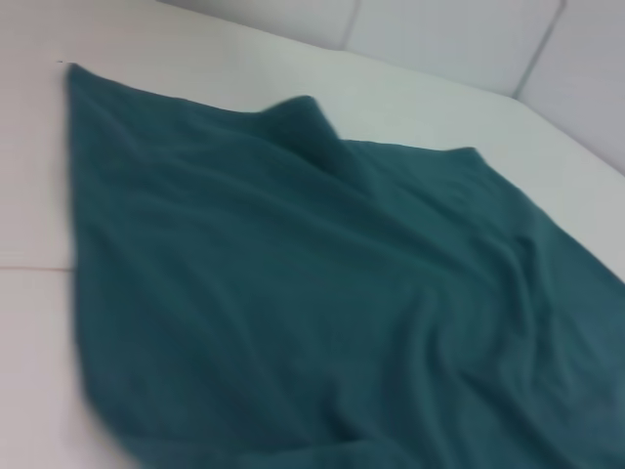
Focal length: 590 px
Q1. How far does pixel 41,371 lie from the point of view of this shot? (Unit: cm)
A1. Approx. 25.3 centimeters.

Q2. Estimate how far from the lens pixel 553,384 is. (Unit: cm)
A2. Approx. 37.5 centimeters.

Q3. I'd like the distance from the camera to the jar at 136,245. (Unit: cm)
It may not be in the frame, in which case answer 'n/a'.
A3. n/a

